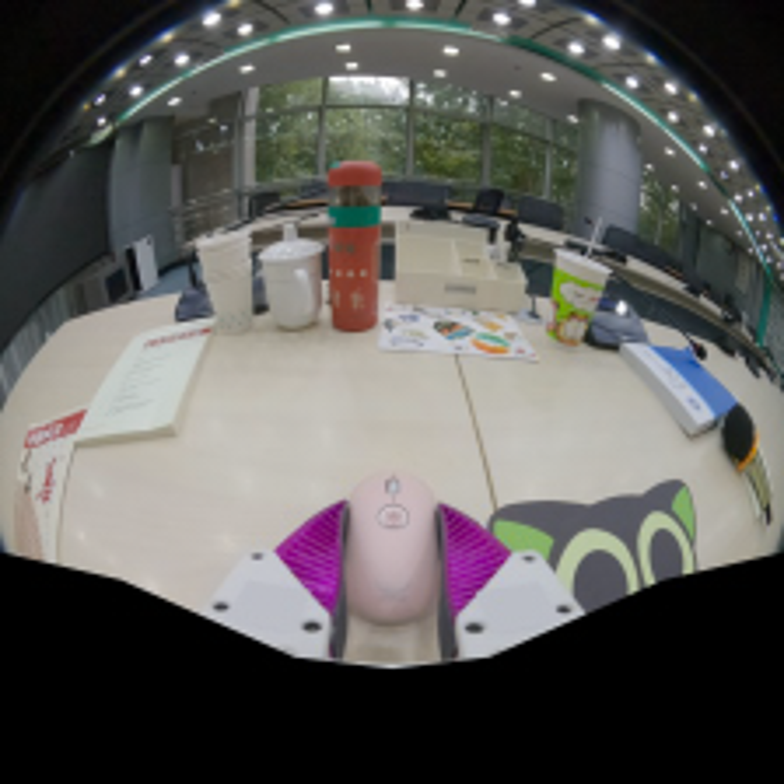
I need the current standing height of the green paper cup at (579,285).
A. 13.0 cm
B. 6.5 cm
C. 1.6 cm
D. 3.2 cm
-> A
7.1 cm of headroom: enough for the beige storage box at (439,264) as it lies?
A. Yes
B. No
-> B
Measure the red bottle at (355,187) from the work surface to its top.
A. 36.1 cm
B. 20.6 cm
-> B
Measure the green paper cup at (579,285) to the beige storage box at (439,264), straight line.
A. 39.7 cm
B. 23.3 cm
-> B
